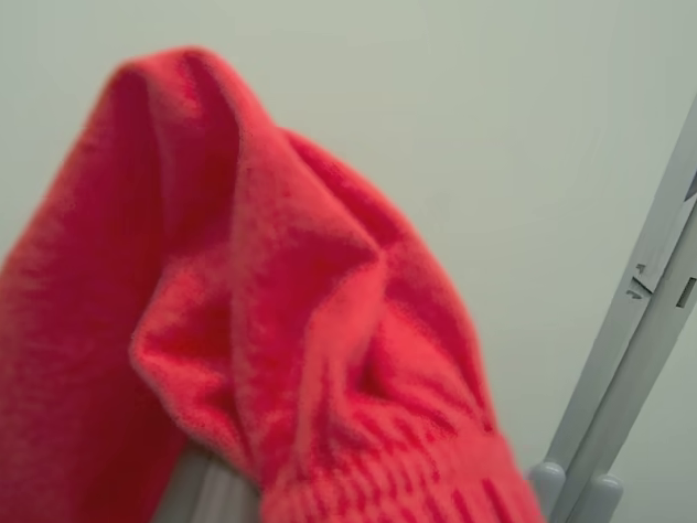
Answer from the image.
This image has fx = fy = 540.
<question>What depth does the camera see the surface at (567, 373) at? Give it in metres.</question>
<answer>0.648 m</answer>
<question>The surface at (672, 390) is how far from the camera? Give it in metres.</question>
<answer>0.647 m</answer>
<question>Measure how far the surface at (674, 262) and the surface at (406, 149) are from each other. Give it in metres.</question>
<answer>0.307 m</answer>
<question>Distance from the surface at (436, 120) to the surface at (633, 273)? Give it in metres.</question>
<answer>0.267 m</answer>
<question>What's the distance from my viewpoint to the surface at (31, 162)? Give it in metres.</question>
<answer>0.575 m</answer>
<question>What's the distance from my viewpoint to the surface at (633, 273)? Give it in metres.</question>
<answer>0.613 m</answer>
